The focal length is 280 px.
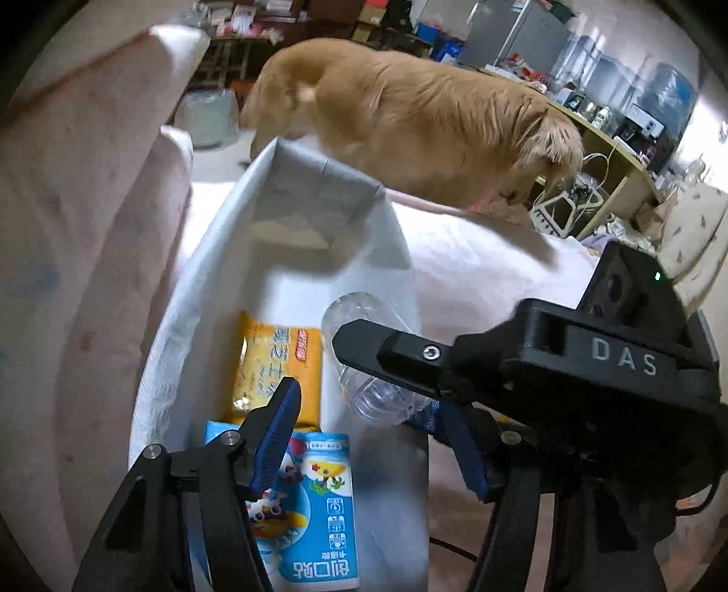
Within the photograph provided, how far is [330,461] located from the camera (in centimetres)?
12.3

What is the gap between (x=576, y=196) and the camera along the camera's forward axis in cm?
79.2

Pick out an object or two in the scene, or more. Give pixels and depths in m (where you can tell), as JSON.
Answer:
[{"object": "blue carton", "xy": [314, 510], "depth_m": 0.107}, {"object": "yellow biscuit packet", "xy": [278, 364], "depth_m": 0.178}, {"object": "grey fabric bin", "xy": [214, 255], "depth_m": 0.119}, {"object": "jar", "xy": [374, 395]}, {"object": "golden dog", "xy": [410, 114], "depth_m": 0.368}]

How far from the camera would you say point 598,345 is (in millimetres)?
42

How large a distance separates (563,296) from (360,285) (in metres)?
0.419

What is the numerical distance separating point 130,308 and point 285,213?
14.5 centimetres

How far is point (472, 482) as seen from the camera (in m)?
0.067

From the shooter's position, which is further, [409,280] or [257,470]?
[409,280]

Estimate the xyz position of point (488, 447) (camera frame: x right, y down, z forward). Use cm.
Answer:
(3.4, 3.9, 6.8)

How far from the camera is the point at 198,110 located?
2.406ft

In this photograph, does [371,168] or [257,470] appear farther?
[371,168]

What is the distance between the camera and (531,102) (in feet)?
1.052

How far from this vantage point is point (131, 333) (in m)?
0.131

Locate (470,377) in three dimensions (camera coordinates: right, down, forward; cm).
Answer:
(2.6, 1.8, 6.8)

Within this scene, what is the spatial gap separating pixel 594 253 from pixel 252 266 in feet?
3.149

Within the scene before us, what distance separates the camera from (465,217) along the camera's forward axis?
1.477ft

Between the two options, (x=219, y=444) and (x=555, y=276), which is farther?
(x=555, y=276)

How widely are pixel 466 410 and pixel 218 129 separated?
1286 mm
